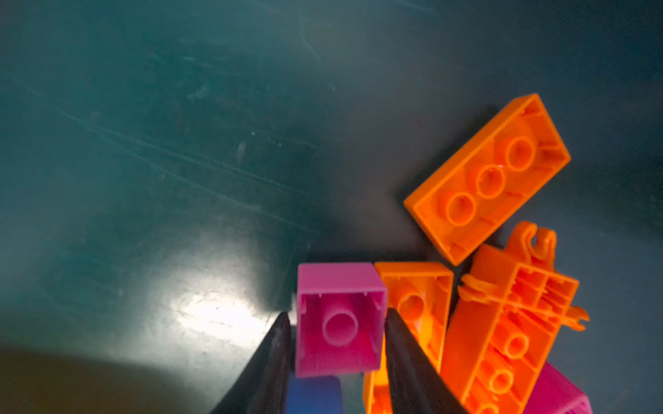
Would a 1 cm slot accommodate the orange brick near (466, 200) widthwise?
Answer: no
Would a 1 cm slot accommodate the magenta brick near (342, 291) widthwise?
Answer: no
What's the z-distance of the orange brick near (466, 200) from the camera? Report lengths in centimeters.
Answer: 10
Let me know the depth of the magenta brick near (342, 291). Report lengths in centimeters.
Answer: 8
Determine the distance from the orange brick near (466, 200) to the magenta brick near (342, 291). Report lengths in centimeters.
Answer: 6
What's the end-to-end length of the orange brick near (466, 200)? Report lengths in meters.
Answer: 0.06
